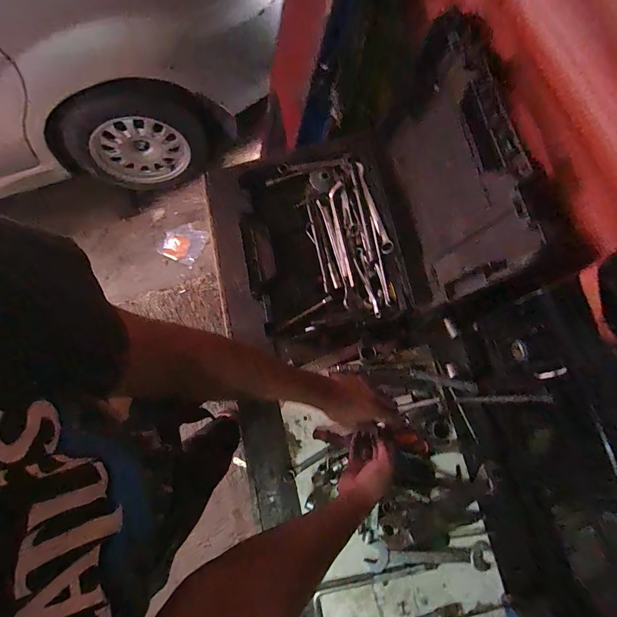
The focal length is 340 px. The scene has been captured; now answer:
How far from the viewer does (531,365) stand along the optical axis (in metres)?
0.71

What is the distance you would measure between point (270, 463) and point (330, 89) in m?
0.88

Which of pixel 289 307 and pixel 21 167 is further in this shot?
pixel 21 167

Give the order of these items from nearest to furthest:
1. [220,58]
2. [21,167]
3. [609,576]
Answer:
[609,576] < [220,58] < [21,167]

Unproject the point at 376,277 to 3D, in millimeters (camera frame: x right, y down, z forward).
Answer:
(155, -70, 793)

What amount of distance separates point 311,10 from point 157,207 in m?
1.08

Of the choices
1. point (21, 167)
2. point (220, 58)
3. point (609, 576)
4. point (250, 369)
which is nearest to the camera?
point (250, 369)

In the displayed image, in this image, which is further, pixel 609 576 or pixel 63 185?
pixel 63 185

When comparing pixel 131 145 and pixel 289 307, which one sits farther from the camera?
pixel 131 145

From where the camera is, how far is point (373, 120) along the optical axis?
85.3 cm

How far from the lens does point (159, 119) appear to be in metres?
1.40

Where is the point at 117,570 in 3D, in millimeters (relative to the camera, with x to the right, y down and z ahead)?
(-153, 210, 265)

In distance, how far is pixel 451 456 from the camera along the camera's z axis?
2.358 ft

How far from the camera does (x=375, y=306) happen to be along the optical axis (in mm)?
780

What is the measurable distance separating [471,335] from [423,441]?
0.25 meters

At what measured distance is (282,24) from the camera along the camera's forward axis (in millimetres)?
1195

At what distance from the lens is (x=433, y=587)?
678 millimetres

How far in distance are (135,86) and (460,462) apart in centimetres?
156.0

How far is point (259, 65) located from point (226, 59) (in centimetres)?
12.2

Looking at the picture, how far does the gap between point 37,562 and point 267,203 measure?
0.75m

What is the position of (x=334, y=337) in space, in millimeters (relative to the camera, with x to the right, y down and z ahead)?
(59, 66, 775)

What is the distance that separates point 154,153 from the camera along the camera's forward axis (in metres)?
1.54

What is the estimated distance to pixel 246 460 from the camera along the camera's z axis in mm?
727
